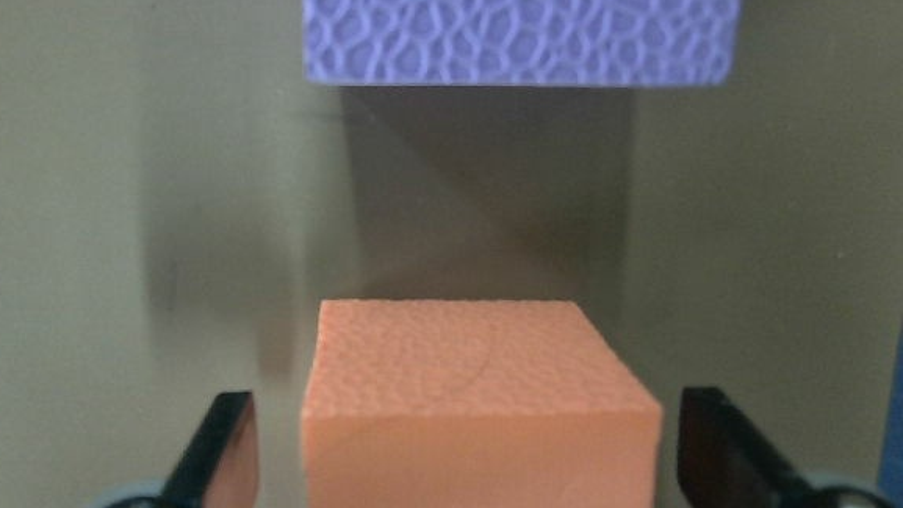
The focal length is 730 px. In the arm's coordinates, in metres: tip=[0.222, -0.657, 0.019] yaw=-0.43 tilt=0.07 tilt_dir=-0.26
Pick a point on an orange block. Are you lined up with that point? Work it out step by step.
Orange block: at (481, 436)
Spot straight below the gripper: (467, 408)
Offset right in the picture ≈ -0.002 m
Offset up in the picture ≈ 0.013 m (measured in the arm's xy plane; from this camera angle, the point appears below the landing spot)
Picture right, in the arm's axes = (cos(yaw), sin(yaw)) = (cos(-0.43), sin(-0.43)) = (0.909, -0.417)
Picture up, in the arm's axes = (-sin(yaw), cos(yaw)) = (0.417, 0.909)
Move = offset right × picture right + offset up × picture up = -0.002 × (0.909, -0.417) + 0.013 × (0.417, 0.909) = (0.004, 0.013) m
New position = tip + move = (0.222, -0.657) + (0.004, 0.013) = (0.226, -0.644) m
Length of the move = √(0.004² + 0.013²) = 0.014 m
Lined up (within 0.02 m)? 0.014 < 0.02, so yes
